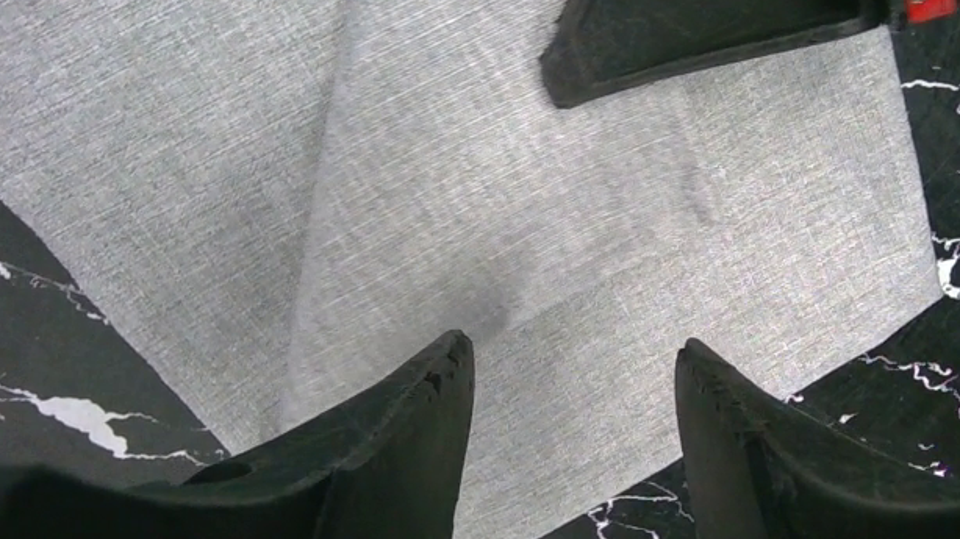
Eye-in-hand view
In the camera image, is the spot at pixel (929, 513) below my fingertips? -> Yes.
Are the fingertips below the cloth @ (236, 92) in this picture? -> Yes.
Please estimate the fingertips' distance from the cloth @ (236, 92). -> The fingertips are 0.112 m from the cloth @ (236, 92).
